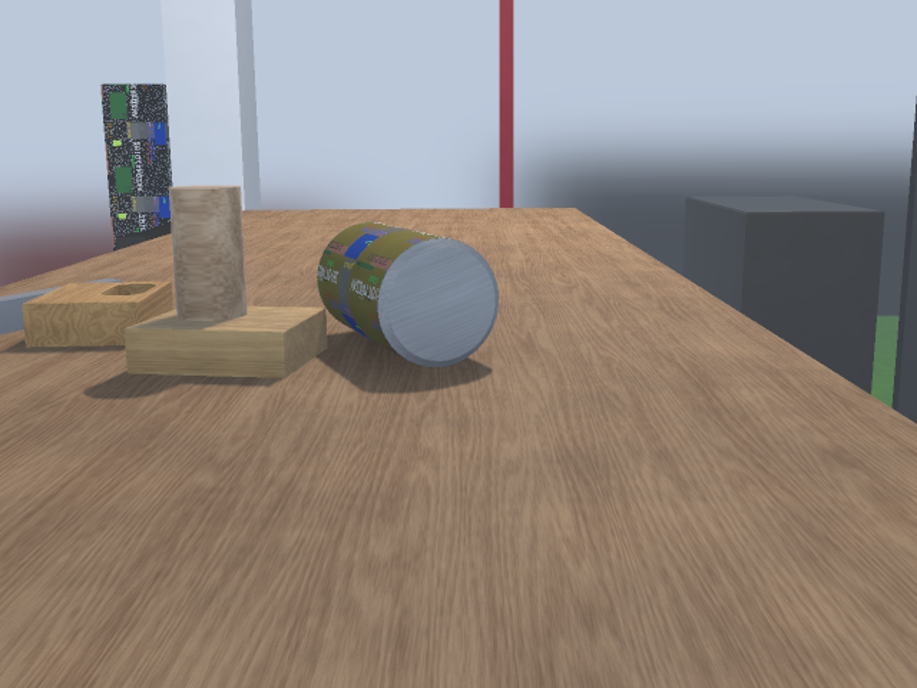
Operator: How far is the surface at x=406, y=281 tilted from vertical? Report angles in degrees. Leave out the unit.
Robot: 0
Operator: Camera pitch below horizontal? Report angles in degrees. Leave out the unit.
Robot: 11
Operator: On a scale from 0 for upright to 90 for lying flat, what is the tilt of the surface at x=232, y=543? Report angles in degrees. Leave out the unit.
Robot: 90
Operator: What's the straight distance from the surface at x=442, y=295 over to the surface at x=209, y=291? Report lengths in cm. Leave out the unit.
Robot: 12.1
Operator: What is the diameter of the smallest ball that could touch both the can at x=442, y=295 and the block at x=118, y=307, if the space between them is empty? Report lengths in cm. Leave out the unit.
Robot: 10.0
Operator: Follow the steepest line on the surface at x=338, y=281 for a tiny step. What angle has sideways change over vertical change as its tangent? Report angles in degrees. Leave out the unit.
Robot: 8
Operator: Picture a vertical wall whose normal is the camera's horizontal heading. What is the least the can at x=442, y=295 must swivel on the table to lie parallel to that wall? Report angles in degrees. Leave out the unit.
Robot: 67
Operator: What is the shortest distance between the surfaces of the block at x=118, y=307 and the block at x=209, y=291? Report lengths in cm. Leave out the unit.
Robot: 2.7
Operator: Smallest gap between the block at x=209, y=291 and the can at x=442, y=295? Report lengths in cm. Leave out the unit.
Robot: 0.8
